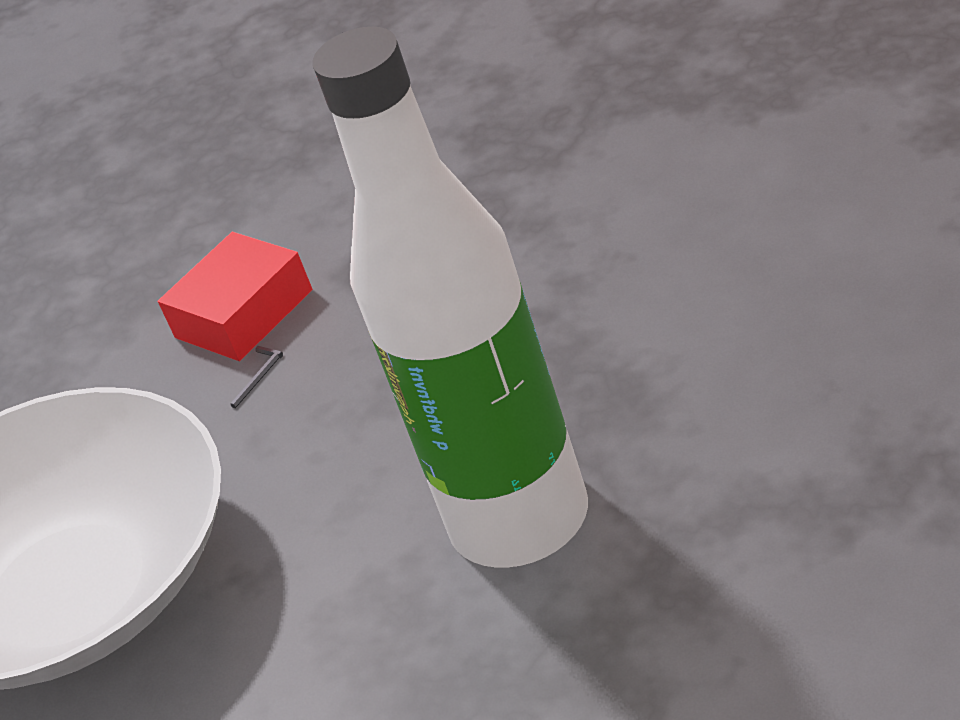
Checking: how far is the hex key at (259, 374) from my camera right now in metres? Approximately 0.949 m.
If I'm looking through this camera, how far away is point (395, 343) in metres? That's 0.748 m.
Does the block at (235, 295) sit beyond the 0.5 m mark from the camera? Yes
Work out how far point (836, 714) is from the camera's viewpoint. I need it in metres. 0.726 m, roughly.
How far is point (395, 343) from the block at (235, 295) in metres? Roughly 0.232 m.
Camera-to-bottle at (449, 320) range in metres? Maybe 0.736 m.
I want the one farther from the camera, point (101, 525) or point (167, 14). Point (167, 14) is further away.
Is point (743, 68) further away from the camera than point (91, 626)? Yes
